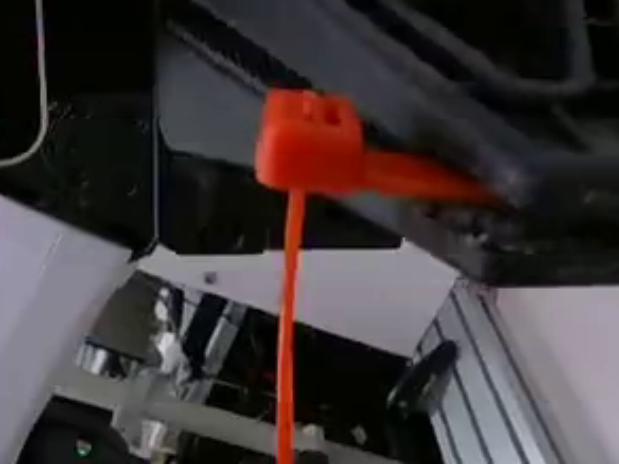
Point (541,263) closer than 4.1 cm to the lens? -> No.
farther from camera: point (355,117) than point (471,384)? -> No.
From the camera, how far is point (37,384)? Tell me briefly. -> 31.0 cm, roughly.
